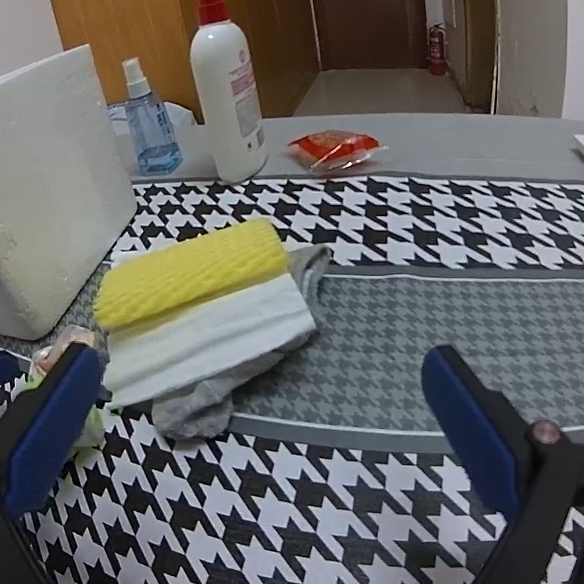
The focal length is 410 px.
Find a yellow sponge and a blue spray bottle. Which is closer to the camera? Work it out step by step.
Yellow sponge: pixel (235, 257), depth ≈ 22.6 cm
Blue spray bottle: pixel (158, 153), depth ≈ 42.4 cm
Comparison: 22.6 < 42.4
Answer: yellow sponge
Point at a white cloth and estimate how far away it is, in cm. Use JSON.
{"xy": [154, 359], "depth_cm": 19.9}
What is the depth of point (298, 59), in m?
2.892
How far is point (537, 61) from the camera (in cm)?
113.9
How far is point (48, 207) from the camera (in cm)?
24.9
